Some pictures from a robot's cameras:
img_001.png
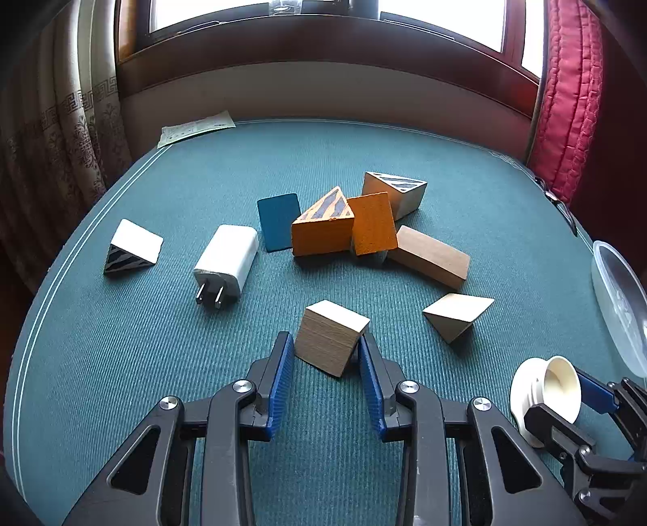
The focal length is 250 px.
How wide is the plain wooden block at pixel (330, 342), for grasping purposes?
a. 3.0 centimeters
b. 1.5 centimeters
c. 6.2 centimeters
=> a. 3.0 centimeters
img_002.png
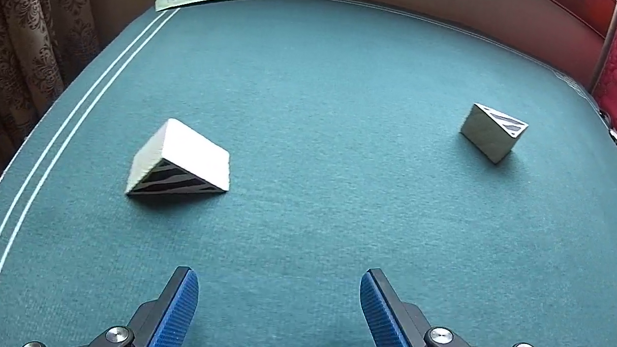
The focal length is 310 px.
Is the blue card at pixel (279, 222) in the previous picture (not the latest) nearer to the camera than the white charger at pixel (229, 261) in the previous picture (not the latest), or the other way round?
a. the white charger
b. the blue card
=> a. the white charger
